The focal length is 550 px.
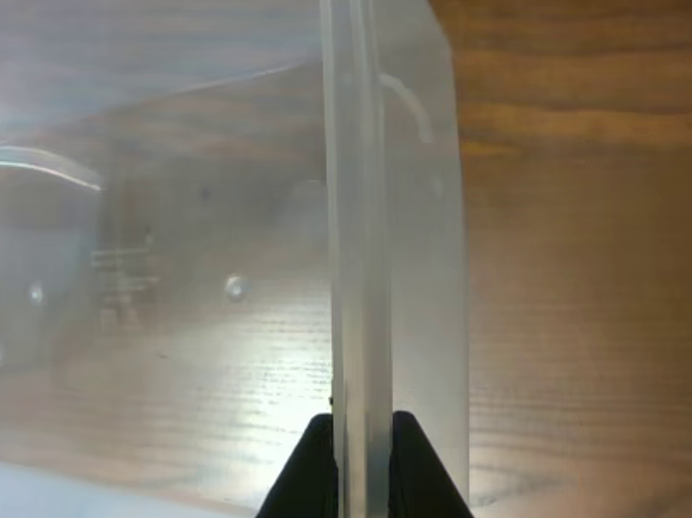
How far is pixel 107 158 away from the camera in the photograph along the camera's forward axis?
0.320 m

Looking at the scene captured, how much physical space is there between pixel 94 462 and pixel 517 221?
29.8 cm

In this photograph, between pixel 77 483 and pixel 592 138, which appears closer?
pixel 592 138

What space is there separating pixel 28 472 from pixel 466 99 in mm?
362

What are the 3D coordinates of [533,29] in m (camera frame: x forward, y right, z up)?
(0.261, 0.090, 0.110)

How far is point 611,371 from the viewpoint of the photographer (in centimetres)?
29.1

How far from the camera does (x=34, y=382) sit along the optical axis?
0.356m

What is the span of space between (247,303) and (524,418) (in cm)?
16.6

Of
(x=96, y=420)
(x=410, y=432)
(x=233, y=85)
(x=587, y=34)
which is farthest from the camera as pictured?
(x=96, y=420)

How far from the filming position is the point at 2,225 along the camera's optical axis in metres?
0.347

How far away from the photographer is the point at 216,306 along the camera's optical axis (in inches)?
12.37

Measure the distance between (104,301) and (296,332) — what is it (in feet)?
0.399

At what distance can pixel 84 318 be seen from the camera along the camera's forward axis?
0.338 meters

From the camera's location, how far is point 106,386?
34.1 centimetres

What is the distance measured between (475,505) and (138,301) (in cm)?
22.8

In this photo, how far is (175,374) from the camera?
0.327 meters

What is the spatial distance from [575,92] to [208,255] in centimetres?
21.0

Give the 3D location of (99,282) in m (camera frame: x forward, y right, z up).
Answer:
(0.331, -0.147, -0.014)

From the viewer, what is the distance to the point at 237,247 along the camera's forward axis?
0.305 meters

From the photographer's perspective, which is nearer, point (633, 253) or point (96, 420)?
point (633, 253)

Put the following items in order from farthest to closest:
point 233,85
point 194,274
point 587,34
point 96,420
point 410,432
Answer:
point 96,420 > point 194,274 > point 233,85 > point 587,34 > point 410,432

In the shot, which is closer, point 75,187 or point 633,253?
point 633,253

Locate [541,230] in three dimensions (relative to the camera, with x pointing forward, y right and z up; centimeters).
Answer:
(28.0, 10.0, 1.5)
